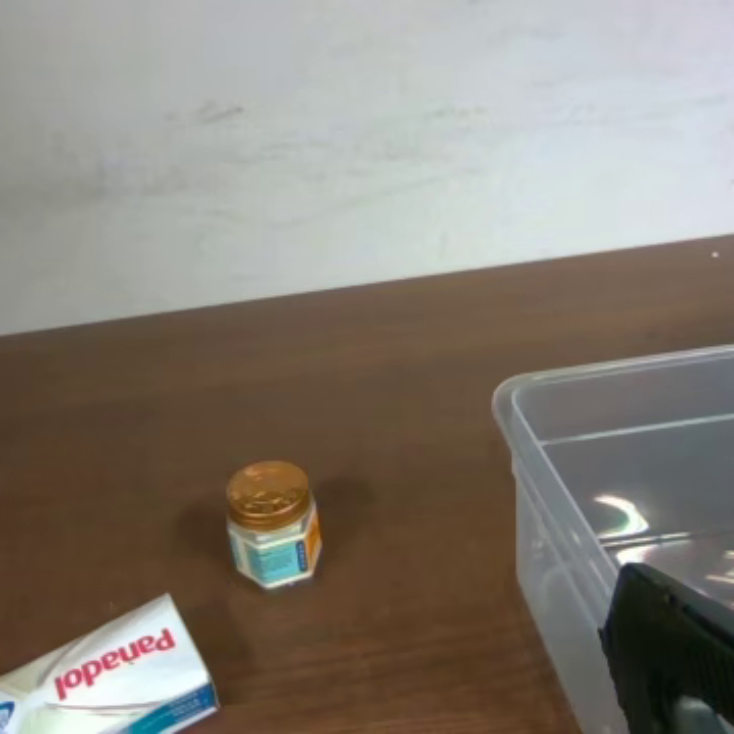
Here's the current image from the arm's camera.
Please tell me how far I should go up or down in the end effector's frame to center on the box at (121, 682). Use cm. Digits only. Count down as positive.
15.2
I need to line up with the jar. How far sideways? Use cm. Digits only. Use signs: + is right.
-0.7
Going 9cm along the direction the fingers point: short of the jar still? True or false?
true
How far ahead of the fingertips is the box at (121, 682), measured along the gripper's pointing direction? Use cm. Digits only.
10.8
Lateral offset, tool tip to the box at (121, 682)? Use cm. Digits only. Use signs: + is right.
-6.6
